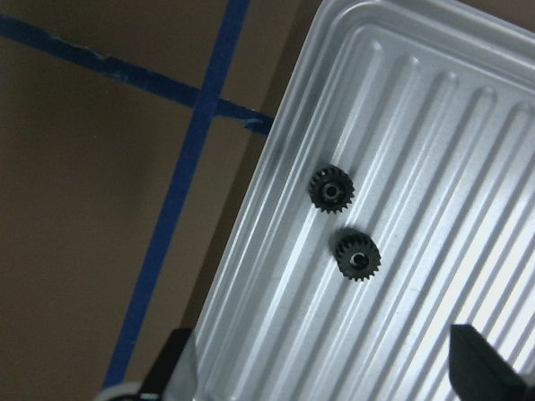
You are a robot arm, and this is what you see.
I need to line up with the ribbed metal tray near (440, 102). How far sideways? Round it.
Looks like 6 cm to the right.
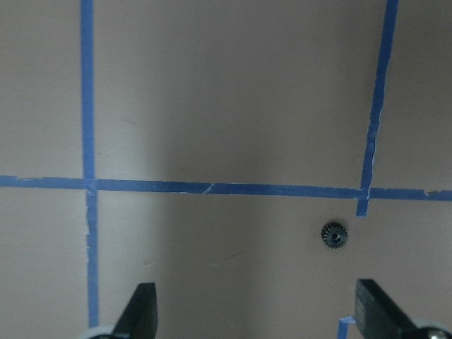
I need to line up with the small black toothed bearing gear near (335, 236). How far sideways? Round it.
Looks like 8 cm to the right.
